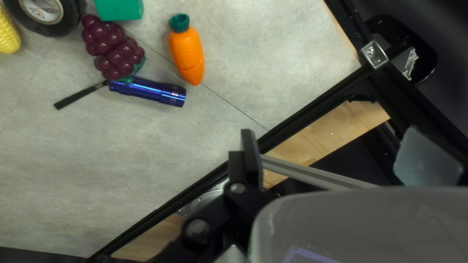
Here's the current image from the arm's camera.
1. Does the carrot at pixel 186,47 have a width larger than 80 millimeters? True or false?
False.
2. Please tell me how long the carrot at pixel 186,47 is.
79 millimeters.
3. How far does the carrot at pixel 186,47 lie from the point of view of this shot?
267 millimeters.
